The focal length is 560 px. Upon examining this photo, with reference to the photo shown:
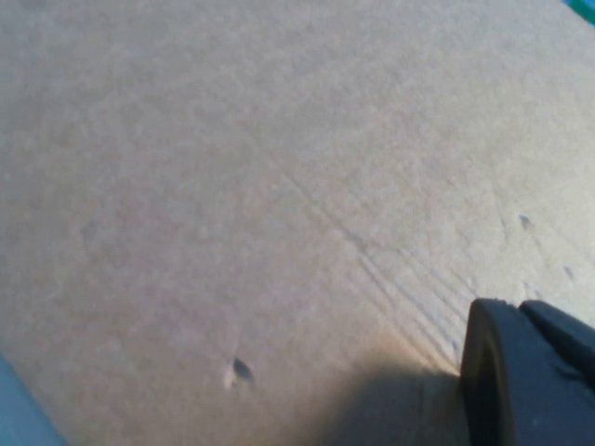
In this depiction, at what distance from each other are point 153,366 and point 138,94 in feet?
0.27

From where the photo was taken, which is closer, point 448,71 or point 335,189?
point 335,189

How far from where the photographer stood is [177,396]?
116 millimetres

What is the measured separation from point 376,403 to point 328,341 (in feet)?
0.06

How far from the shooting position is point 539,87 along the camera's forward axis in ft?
0.84

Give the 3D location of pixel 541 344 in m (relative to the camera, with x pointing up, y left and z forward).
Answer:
(-0.019, -0.042, 0.096)

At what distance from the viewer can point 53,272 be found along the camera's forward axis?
0.399 feet

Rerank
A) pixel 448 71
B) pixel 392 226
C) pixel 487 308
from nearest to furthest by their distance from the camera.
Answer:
pixel 487 308 → pixel 392 226 → pixel 448 71

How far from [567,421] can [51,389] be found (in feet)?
0.29

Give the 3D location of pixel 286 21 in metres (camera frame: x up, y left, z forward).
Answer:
(0.078, 0.002, 0.213)

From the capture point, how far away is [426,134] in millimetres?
204

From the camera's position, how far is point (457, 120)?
0.22 metres

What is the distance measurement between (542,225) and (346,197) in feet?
0.25

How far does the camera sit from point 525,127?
23.2 centimetres

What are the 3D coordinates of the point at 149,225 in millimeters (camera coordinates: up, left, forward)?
(1, 35, 137)

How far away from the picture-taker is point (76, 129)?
5.75 inches

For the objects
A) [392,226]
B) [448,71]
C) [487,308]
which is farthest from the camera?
[448,71]

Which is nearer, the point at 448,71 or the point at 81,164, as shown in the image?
the point at 81,164

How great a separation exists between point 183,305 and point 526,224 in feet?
0.41

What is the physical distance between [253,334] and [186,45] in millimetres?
102

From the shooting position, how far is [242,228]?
0.483ft

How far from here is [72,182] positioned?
0.14 m
